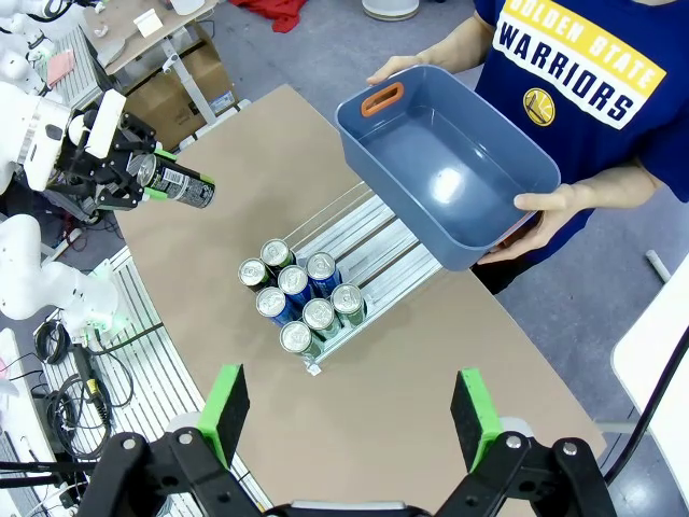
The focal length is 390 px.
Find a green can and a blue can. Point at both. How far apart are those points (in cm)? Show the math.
Green can: pixel (348, 301), depth ≈ 62.9 cm
Blue can: pixel (321, 268), depth ≈ 65.2 cm
Gap in the image plane ≈ 6.9 cm
Depth gap = 65.2 - 62.9 = 2.3 cm
Straight-line distance = √(gap in the image plane² + depth gap²) = √(6.9² + 2.3²) = 7.3 cm
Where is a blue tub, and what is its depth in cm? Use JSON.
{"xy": [432, 148], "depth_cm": 59.4}
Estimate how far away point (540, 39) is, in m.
0.46
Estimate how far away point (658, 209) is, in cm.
164.7
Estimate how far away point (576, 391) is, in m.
1.47
